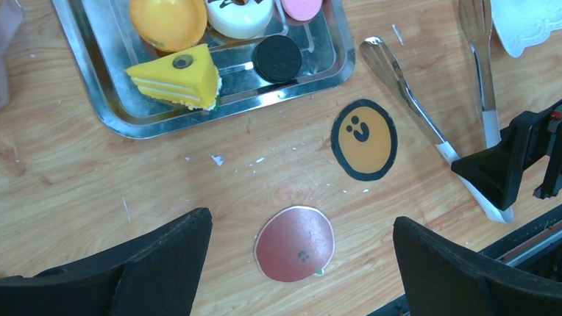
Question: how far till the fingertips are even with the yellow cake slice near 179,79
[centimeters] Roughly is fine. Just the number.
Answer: 14

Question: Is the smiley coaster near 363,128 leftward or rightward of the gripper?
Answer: right

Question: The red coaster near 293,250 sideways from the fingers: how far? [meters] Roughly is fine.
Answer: 0.01 left

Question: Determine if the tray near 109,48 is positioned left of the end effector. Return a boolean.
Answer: true

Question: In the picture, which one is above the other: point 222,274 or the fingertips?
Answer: the fingertips

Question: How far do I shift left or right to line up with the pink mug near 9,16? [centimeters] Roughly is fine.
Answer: 20 left

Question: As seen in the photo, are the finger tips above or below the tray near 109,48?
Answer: below

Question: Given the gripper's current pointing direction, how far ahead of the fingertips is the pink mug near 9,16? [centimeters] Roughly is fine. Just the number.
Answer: 14

